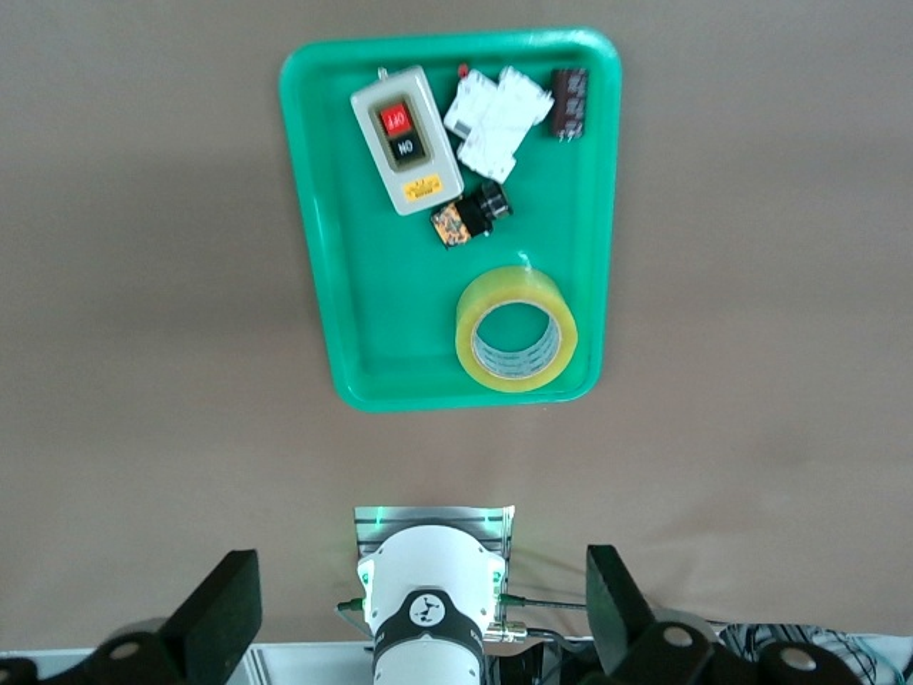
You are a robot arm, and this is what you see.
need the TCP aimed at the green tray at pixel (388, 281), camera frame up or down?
up
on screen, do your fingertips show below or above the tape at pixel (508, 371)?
below
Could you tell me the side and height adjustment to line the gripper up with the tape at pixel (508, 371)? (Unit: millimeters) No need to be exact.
right 55 mm, up 7 mm
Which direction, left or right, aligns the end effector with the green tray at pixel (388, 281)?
left
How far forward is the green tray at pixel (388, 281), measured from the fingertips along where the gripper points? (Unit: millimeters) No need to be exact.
~370 mm
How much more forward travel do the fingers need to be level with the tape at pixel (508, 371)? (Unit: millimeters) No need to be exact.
~372 mm
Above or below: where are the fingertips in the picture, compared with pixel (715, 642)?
above
